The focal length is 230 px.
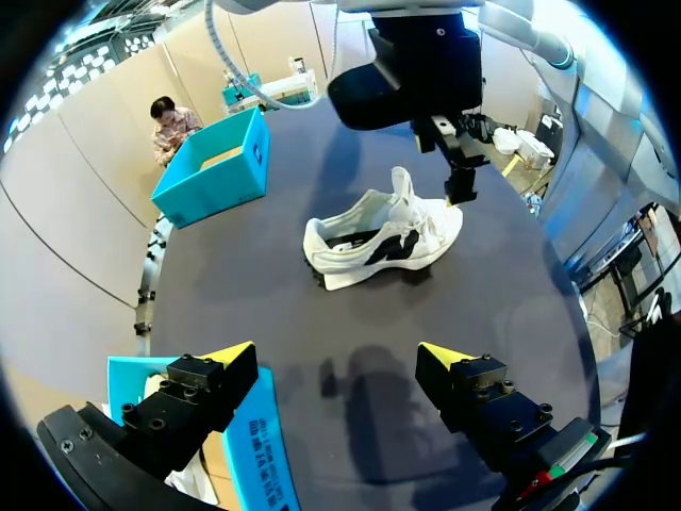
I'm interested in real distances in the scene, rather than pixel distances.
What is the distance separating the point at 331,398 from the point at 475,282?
30.7 centimetres

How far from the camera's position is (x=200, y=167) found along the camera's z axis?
0.700 meters

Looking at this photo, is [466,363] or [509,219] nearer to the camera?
[466,363]

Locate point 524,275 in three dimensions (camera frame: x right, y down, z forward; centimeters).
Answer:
(36.4, 2.8, 32.9)

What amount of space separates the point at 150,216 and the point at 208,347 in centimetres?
221.7

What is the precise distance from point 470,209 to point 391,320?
306 millimetres

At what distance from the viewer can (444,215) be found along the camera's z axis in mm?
344

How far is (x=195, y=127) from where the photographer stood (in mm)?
1390

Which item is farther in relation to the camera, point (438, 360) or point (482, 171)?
point (482, 171)

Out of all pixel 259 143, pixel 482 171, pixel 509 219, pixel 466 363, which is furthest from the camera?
pixel 259 143

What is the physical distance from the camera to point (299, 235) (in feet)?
1.482

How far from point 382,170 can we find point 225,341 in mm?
513

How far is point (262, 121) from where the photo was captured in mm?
630

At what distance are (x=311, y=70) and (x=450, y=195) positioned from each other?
2129mm

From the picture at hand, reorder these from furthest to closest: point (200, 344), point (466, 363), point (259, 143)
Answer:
point (259, 143), point (200, 344), point (466, 363)

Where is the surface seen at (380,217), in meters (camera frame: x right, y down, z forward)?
(0.070, -0.072, 0.367)

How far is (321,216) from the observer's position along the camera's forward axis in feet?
1.537

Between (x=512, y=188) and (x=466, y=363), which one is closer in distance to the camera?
(x=466, y=363)

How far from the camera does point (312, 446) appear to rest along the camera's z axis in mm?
252

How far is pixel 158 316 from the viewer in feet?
1.330

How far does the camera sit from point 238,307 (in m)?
0.390

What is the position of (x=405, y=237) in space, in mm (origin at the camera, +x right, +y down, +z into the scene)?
(102, -35, 329)

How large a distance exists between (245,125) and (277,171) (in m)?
0.302
